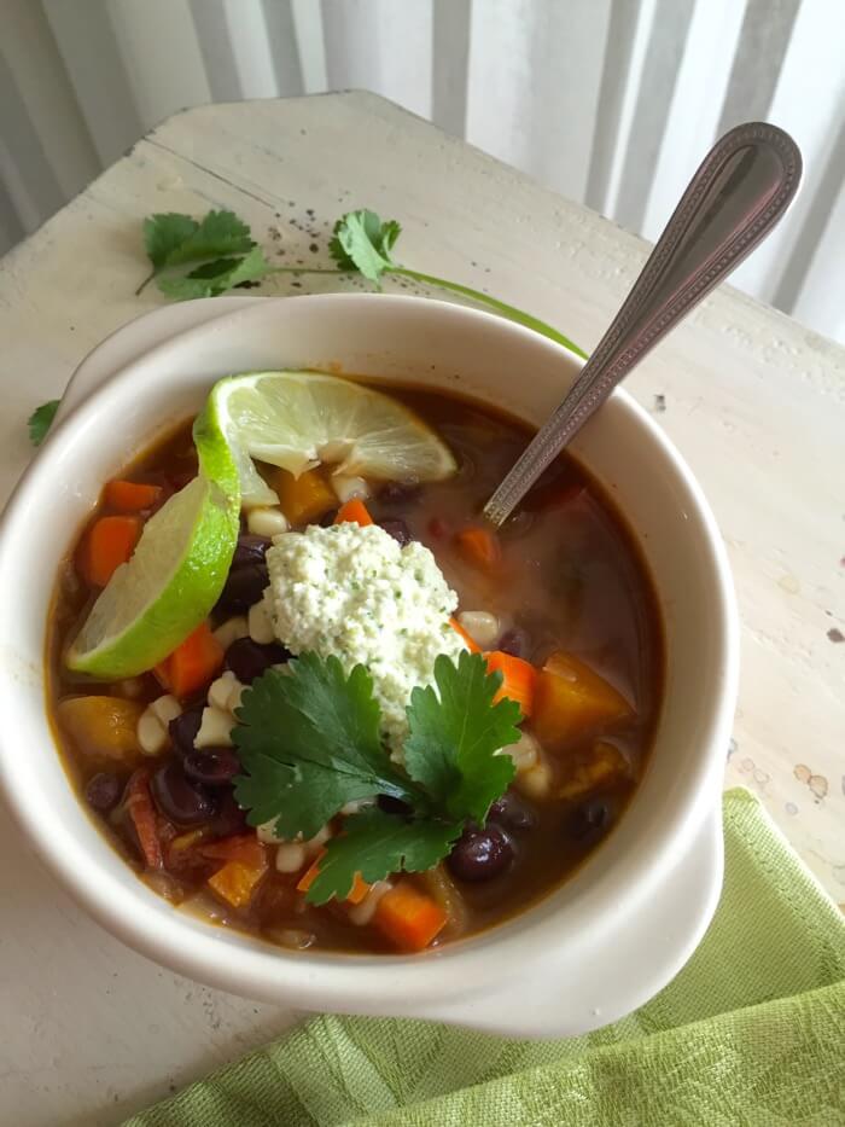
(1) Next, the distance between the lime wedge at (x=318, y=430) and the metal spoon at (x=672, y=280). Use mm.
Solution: It's about 87 mm.
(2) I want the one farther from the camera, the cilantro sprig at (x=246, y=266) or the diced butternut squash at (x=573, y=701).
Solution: I think the cilantro sprig.
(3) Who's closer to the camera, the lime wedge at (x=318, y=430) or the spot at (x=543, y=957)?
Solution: Closer: the spot at (x=543, y=957)
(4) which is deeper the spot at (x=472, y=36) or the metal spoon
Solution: The more distant is the spot at (x=472, y=36).
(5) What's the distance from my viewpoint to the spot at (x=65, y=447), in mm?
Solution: It's roughly 329 mm from the lens.
